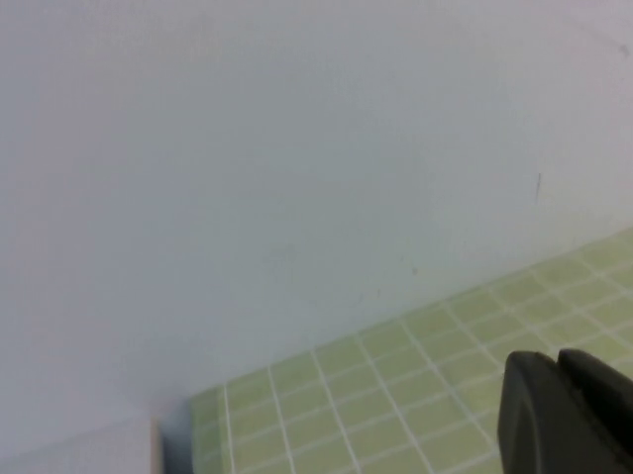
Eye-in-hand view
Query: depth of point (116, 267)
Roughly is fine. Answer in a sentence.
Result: The estimated depth of point (116, 267) from the camera is 54 centimeters.
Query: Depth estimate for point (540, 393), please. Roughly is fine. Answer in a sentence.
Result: In this image, the depth of point (540, 393) is roughly 9 centimeters.
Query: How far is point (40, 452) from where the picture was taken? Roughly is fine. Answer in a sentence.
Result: In camera coordinates, point (40, 452) has a depth of 62 centimeters.
